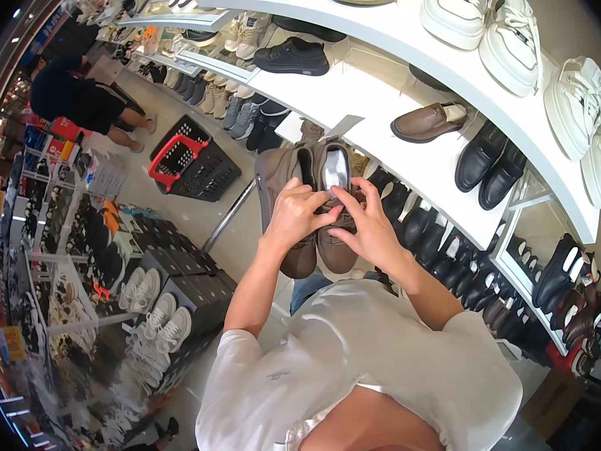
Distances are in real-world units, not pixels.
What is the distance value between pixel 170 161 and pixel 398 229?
1377mm

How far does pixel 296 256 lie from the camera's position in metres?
0.46

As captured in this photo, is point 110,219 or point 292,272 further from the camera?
point 110,219

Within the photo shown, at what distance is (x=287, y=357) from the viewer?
0.947 feet

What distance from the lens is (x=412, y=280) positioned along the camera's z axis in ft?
1.13

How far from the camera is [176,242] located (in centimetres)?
133.7

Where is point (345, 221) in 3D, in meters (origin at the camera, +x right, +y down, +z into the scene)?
(0.079, -0.008, 0.400)

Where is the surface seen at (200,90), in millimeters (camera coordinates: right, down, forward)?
(-688, -919, 1280)

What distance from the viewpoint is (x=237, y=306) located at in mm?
397

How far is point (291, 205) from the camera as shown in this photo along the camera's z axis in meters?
0.34

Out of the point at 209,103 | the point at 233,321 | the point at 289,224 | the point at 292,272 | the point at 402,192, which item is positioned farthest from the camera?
the point at 209,103

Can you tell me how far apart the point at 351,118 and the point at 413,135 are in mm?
349

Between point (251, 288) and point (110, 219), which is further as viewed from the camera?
point (110, 219)

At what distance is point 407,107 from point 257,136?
0.82 meters

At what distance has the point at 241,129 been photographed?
122.7cm

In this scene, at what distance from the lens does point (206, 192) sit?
4.420 ft

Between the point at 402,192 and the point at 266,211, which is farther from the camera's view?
the point at 402,192

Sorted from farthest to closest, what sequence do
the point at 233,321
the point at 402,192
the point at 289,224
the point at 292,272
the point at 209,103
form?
1. the point at 209,103
2. the point at 402,192
3. the point at 292,272
4. the point at 233,321
5. the point at 289,224

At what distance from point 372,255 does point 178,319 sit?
35.07 inches

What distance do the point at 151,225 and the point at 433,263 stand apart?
164.5 centimetres

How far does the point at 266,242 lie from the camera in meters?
0.38

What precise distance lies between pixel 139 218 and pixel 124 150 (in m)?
1.11

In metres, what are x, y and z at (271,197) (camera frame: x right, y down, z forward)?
(-0.055, -0.054, 0.435)
